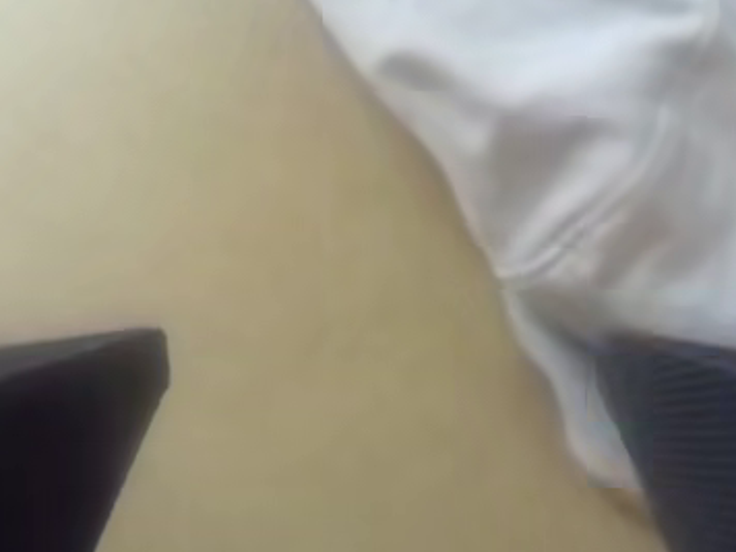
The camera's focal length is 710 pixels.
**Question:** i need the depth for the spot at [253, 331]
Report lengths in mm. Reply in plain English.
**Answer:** In this image, the depth of the spot at [253, 331] is roughly 212 mm.

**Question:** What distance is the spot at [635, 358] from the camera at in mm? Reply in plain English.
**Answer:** The depth at the spot at [635, 358] is 104 mm.

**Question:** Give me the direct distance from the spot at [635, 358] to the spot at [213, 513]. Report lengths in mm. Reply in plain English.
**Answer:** The direct distance between the spot at [635, 358] and the spot at [213, 513] works out to 144 mm.

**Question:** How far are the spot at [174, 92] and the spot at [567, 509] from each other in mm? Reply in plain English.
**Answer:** A string stretched from the spot at [174, 92] to the spot at [567, 509] would measure 190 mm.

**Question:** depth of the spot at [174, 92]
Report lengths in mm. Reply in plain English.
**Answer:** The spot at [174, 92] appears at a camera distance of 214 mm.

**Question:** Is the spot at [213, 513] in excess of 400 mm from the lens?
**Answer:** nope

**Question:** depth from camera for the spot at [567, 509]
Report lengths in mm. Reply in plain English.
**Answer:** The depth at the spot at [567, 509] is 229 mm.

